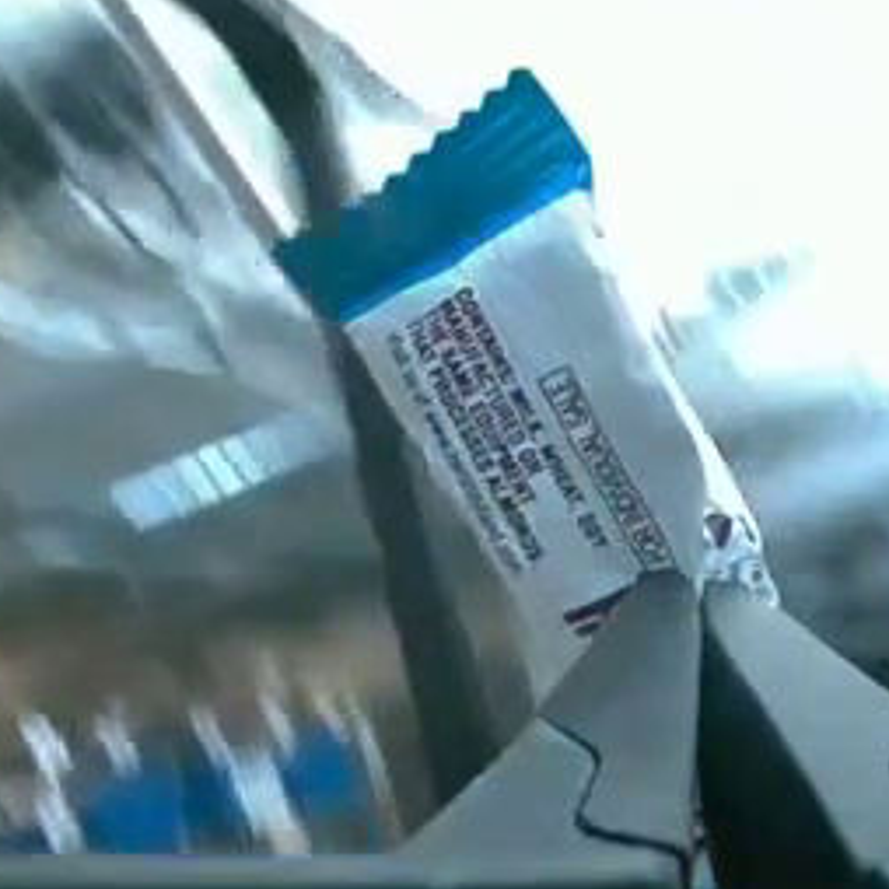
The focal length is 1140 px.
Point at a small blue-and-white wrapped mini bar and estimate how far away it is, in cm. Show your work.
Position in the image: (519, 376)
Edges: (410, 439), (641, 330)
Apparent size = √((641 − 410)² + (439 − 330)²) = 255 px
True size ≈ 2.5 cm
Depth = focal length × true size / apparent size = 1140 × 2.5 / 255 = 11.2 cm
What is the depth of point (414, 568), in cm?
73.0
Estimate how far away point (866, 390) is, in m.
4.868
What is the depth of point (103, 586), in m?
4.192
